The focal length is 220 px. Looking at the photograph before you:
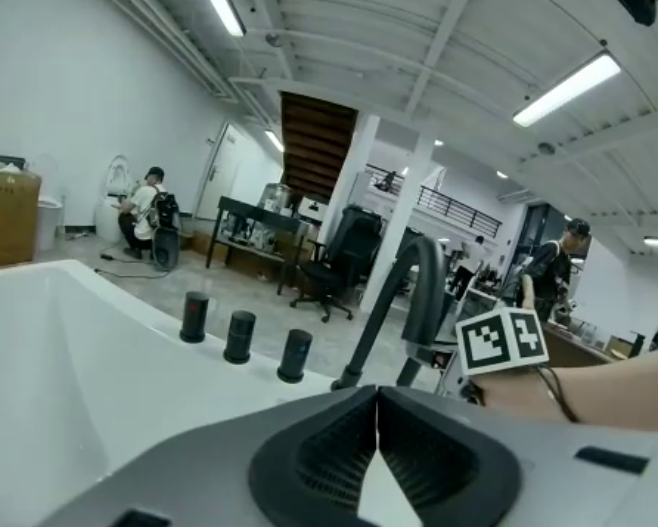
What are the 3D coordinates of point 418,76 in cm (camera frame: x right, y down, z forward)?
(93.0, -222.7, 205.5)

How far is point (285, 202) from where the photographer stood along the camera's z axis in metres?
4.11

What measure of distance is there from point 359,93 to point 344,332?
3.05m

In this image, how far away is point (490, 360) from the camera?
184 millimetres

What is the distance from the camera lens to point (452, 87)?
1.97 m

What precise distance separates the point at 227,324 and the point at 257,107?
13.072 ft

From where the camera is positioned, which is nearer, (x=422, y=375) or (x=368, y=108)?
(x=422, y=375)

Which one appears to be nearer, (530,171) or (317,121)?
(530,171)

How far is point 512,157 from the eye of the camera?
8.335 ft

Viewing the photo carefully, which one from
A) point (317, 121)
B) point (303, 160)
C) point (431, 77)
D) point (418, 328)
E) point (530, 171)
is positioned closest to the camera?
point (418, 328)

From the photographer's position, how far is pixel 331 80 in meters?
2.68

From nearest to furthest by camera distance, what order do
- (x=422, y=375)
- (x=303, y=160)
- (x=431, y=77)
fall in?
(x=422, y=375), (x=431, y=77), (x=303, y=160)

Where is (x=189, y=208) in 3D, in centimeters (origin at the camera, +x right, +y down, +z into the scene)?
(-283.4, -110.7, 428.0)

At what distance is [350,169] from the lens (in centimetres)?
330.7

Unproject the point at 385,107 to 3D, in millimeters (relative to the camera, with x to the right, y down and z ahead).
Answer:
(681, -2130, 2623)

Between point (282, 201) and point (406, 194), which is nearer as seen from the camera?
point (406, 194)

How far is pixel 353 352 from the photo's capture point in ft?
5.77

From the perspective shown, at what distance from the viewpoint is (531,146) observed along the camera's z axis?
82.27 inches

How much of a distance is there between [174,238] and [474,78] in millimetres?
3633

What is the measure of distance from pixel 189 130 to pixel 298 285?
331.1 centimetres

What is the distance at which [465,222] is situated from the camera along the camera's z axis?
17.171 feet

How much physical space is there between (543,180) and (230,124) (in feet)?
19.37

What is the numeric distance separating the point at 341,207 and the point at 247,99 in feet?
8.57
